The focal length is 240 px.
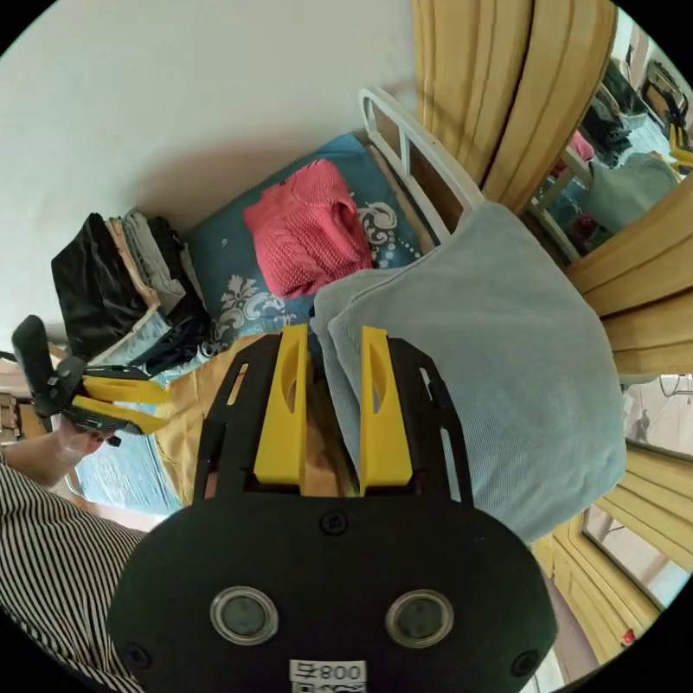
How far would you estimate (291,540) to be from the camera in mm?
43

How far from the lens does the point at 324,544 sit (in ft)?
0.140

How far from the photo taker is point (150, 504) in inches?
19.22

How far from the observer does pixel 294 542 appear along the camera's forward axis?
0.042m

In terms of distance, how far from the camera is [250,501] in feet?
0.160

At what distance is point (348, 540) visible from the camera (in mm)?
44

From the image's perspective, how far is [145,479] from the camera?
49.4cm
